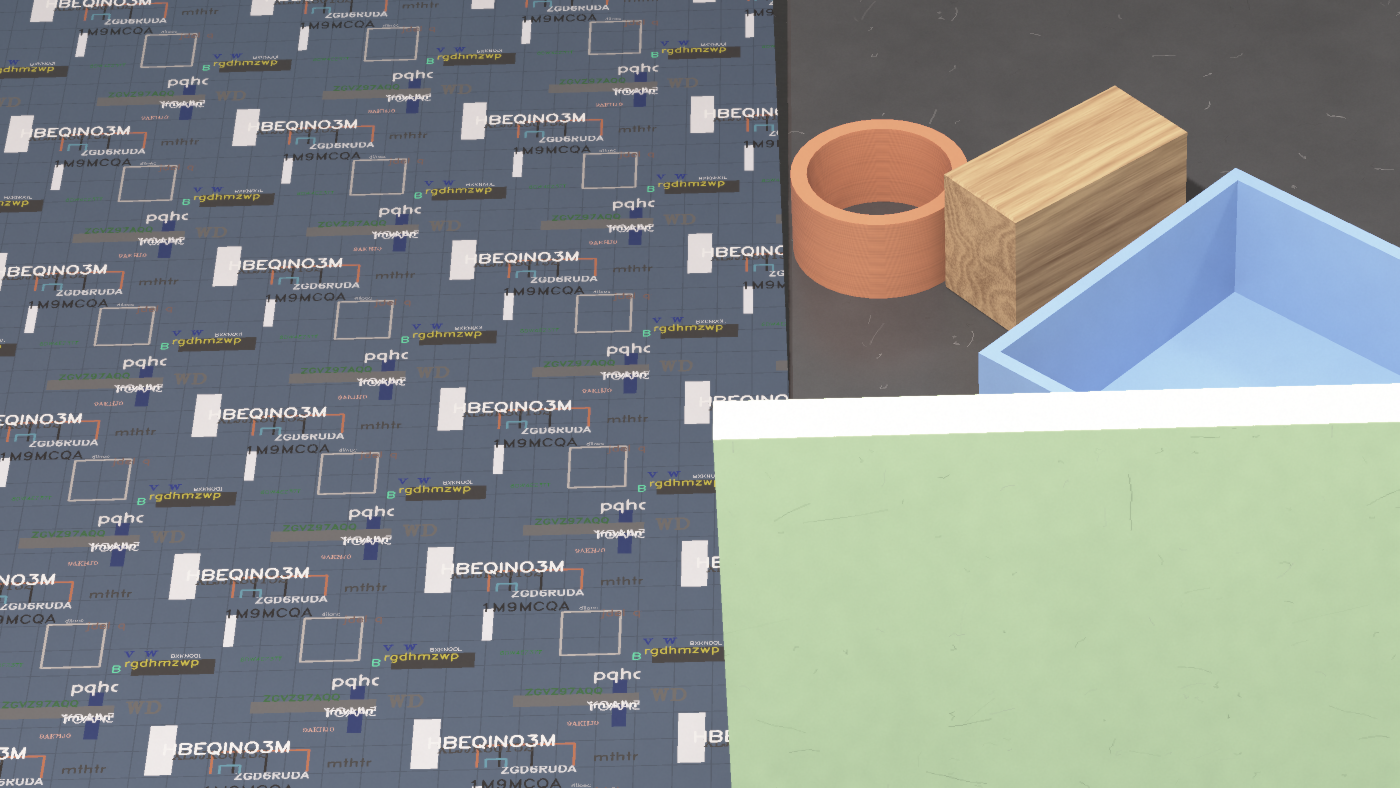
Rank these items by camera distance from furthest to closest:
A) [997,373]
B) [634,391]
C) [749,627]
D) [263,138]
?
[263,138] > [634,391] > [997,373] > [749,627]

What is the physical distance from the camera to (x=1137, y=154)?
2.61 meters

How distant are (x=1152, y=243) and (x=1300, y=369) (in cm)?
10.5

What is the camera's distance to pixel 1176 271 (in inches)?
101.57

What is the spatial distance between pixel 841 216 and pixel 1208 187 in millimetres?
190

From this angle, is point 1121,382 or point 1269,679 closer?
point 1269,679

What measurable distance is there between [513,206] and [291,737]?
0.58 meters

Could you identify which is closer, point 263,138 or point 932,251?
point 932,251

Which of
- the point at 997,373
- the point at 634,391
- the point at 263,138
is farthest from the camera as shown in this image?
the point at 263,138

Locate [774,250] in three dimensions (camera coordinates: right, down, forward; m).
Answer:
(0.054, -0.104, 3.691)

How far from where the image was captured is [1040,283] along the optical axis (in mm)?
2606

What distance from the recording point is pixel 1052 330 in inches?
98.99

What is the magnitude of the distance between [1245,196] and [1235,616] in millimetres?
875

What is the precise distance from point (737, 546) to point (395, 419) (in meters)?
1.85

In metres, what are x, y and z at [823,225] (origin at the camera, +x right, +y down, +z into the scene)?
(0.064, -0.087, 2.629)

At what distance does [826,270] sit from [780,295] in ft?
3.29

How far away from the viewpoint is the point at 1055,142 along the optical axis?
103.11 inches

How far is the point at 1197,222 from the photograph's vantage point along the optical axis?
2.58 meters

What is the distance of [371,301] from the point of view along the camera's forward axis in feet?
12.02

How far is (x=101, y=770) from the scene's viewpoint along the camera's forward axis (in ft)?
10.79

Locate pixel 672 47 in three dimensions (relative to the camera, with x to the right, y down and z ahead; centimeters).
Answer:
(-2.1, -26.6, 389.7)

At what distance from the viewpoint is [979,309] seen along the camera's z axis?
2.63 m

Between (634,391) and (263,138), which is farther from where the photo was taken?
(263,138)
